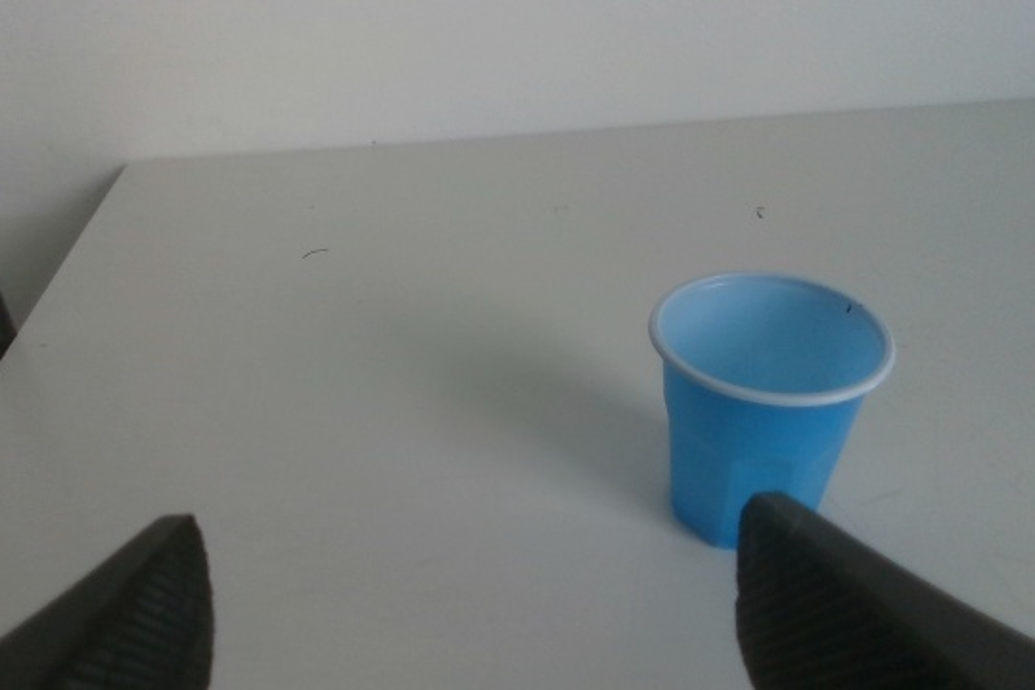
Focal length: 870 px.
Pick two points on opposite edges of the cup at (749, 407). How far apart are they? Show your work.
True span ≈ 6.1 cm
Edges: (668, 418), (864, 393)
Span in the image = √((864 - 668)² + (418 - 393)²) = 198 px
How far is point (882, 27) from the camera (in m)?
0.594
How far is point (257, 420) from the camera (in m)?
0.381
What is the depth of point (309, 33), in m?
0.589
